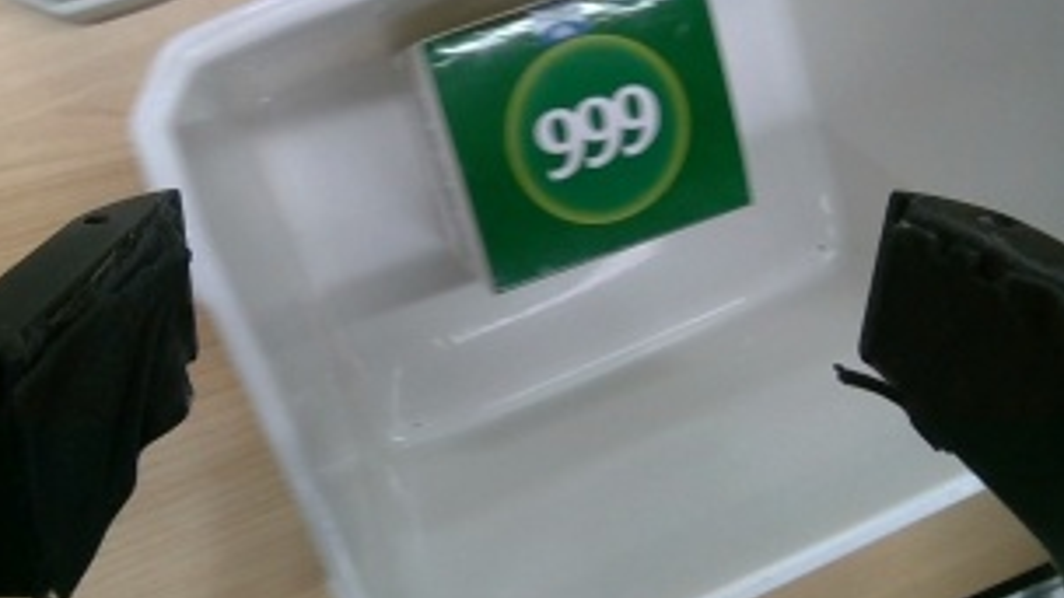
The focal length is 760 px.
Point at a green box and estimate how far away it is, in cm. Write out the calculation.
Location: (579, 89)
Edge pixels: (453, 166), (725, 87)
Size in pixels = √((725 − 453)² + (166 − 87)²) = 283 px
Real size ≈ 8.4 cm
Distance from the camera = focal length × real size ÷ size in pixels = 760 × 8.4 ÷ 283 = 22.6 cm
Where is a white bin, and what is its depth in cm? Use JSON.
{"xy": [582, 452], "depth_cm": 29.3}
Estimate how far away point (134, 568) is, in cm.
29.7
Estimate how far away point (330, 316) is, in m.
0.293
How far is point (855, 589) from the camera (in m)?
0.360
